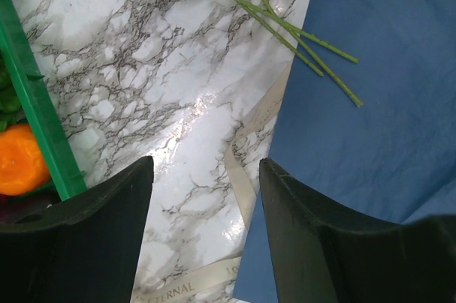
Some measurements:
[request] Of the two upright gridlines in a rule-of-thirds overlay, which one, left or right, is closer to the blue paper at 382,157?
[reply] right
[request] If you read the photo like a line of Hebrew text, does the blue paper at 382,157 come after or before the middle?
[reply] before
